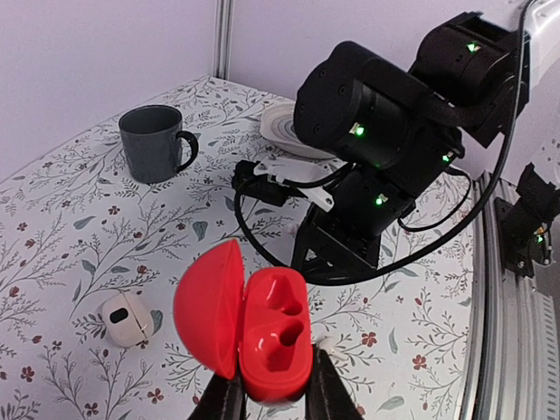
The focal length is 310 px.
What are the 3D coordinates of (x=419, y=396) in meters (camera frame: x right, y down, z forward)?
(0.139, 0.186, 0.248)

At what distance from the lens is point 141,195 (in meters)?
0.400

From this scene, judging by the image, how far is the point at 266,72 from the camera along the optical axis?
0.748 metres

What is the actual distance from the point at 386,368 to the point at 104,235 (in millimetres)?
355

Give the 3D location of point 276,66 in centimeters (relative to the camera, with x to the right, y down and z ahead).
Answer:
(-0.8, -36.2, 72.5)

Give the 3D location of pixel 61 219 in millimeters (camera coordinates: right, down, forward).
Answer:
(-293, 13, 343)

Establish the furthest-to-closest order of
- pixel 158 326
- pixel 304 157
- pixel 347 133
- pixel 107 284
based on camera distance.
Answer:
pixel 304 157
pixel 107 284
pixel 158 326
pixel 347 133

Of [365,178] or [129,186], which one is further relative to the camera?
[129,186]

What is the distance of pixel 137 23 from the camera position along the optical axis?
488 millimetres

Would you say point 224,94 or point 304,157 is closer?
point 304,157

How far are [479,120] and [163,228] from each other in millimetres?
347

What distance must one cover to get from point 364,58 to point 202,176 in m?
0.343

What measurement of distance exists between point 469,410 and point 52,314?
451 mm

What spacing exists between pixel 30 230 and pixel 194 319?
39.4 cm

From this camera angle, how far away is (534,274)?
38.2 centimetres

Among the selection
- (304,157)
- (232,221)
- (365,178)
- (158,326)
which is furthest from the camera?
(304,157)

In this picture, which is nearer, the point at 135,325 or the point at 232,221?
the point at 135,325

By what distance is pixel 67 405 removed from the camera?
0.629 ft

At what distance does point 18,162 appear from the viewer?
0.392 m

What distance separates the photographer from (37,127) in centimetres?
40.2

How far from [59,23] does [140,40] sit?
0.192 meters

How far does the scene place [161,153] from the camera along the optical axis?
38.7 cm

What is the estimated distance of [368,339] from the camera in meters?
0.293
